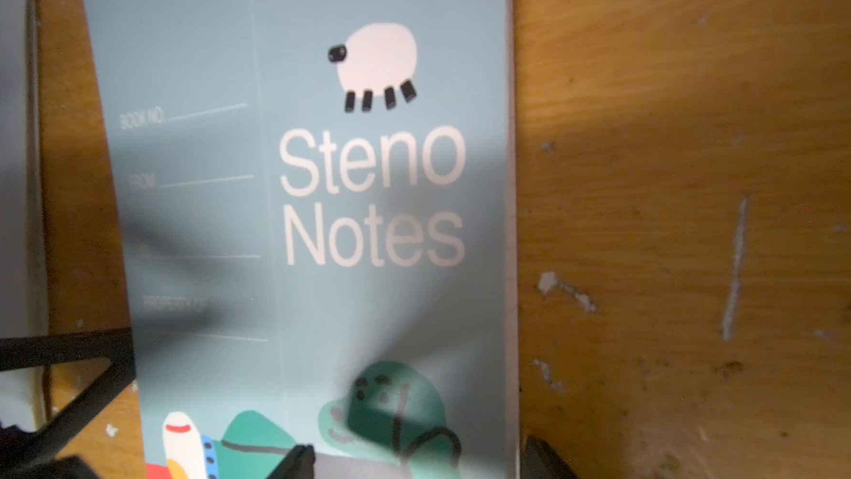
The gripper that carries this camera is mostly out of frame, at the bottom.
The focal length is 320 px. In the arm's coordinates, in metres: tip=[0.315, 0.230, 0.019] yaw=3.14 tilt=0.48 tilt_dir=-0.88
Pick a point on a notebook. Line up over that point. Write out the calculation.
Notebook: at (307, 118)
Where the gripper would land: (417, 448)
Error right in the image ≈ -0.035 m
Error up in the image ≈ 0.095 m
Image right, in the arm's axes = (cos(yaw), sin(yaw)) = (cos(3.14), sin(3.14)) = (-1.000, 0.002)
Image up, in the arm's axes = (-sin(yaw), cos(yaw)) = (-0.002, -1.000)
Move = error right * image right + error up * image up = -0.035 * (-1.000, 0.002) + 0.095 * (-0.002, -1.000) = (0.035, -0.095) m
Target = tip + move = (0.315, 0.230) + (0.035, -0.095) = (0.350, 0.135) m
Length of the move = sqrt(0.035^2 + (-0.095)^2) = 0.101 m
Already lined up (within 0.02 m)? 0.101 >= 0.02, so no
